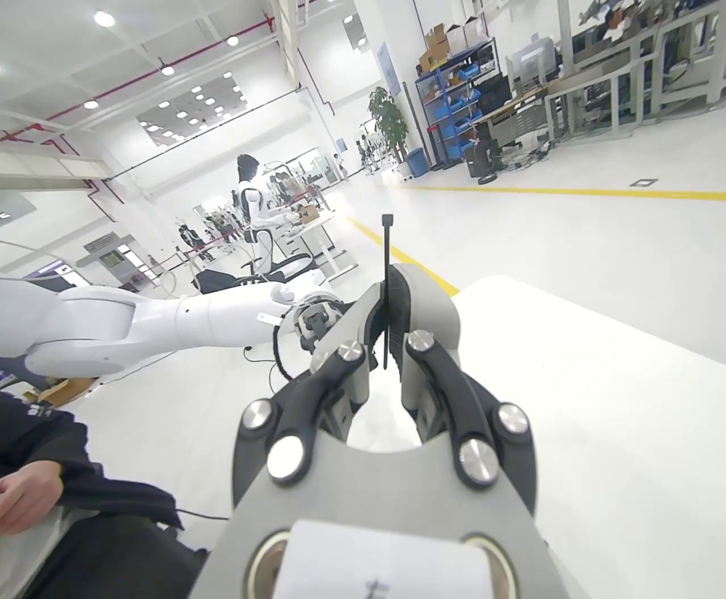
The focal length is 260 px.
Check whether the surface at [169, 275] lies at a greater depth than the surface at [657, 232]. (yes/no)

Yes.

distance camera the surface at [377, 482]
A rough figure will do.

Roughly 6 cm.

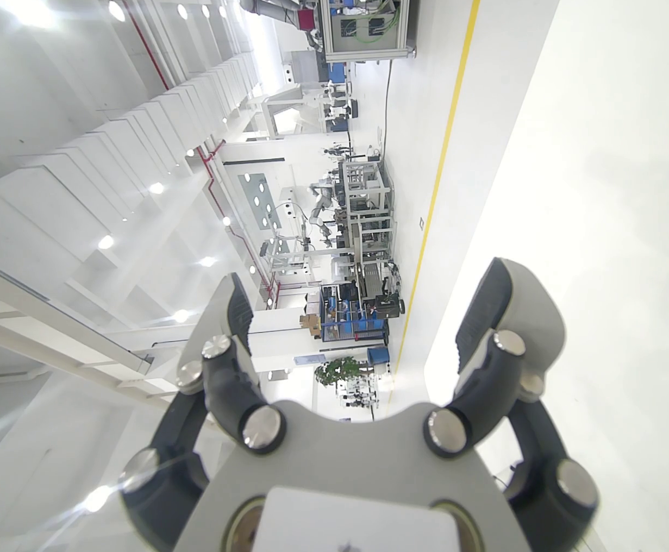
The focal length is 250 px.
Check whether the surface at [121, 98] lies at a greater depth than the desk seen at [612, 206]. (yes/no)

Yes.

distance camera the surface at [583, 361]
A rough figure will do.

Roughly 23 cm.

